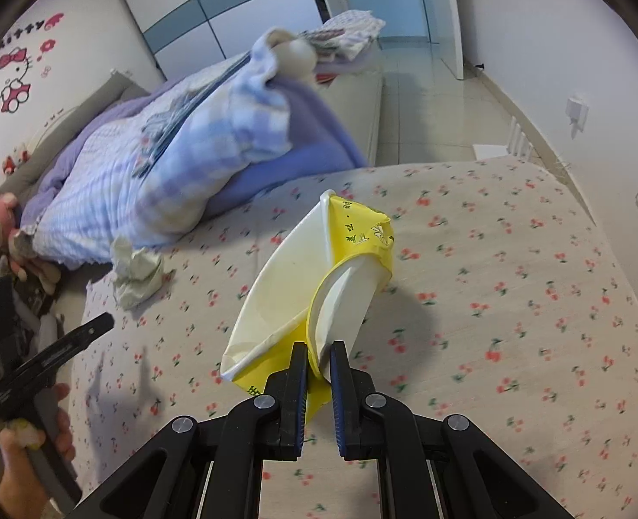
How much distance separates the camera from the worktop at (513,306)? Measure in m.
The camera sees the worktop at (513,306) at a depth of 0.17 m.
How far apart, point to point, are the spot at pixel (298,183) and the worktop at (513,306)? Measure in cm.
The distance of the spot at pixel (298,183) from the worktop at (513,306) is about 24 cm.
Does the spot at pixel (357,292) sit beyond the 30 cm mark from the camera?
Nope
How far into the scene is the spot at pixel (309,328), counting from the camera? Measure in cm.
The depth of the spot at pixel (309,328) is 11 cm.
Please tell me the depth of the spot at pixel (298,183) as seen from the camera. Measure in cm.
The camera sees the spot at pixel (298,183) at a depth of 28 cm.
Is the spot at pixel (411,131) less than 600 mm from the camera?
Nope
